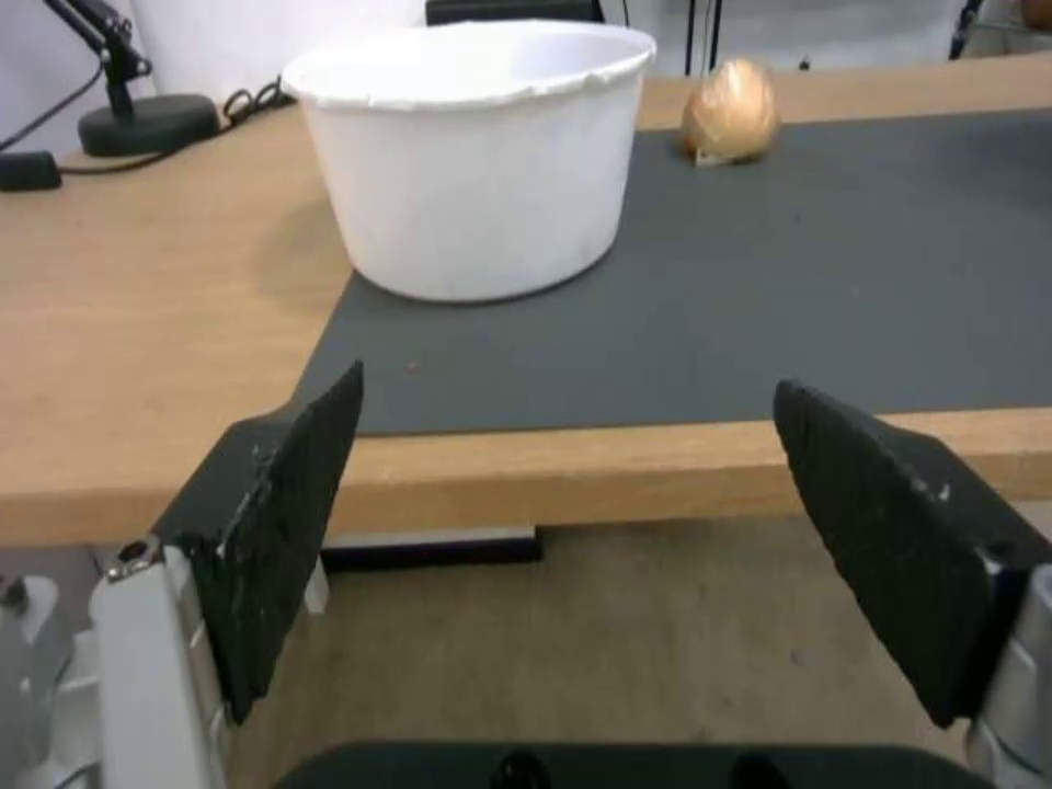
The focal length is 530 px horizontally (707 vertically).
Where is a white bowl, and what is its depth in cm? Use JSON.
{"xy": [472, 144], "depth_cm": 26.3}
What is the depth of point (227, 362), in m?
0.30
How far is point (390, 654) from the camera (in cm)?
106.1
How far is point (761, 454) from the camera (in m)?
0.24
